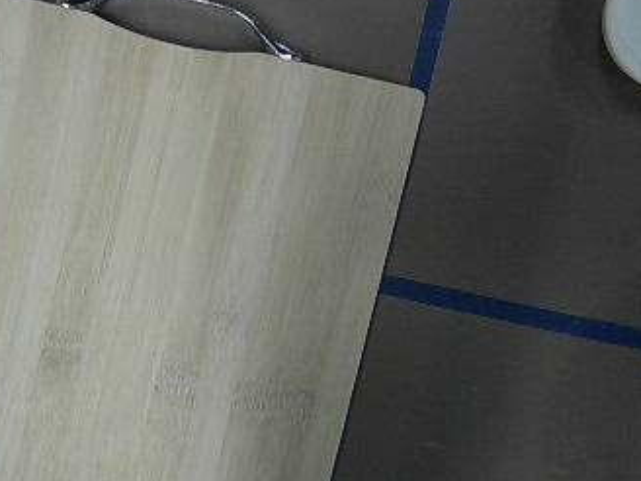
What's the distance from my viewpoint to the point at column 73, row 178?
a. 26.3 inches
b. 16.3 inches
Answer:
b
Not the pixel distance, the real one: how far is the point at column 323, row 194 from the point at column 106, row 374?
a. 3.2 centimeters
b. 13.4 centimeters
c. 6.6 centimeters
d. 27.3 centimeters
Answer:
b
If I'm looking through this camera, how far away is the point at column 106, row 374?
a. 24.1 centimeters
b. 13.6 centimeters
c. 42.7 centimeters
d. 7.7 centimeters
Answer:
c
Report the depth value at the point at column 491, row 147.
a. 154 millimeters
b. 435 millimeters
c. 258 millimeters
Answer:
b
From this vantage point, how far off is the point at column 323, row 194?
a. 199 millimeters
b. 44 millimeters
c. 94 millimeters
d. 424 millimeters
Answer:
d
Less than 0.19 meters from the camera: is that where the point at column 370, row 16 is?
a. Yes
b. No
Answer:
b
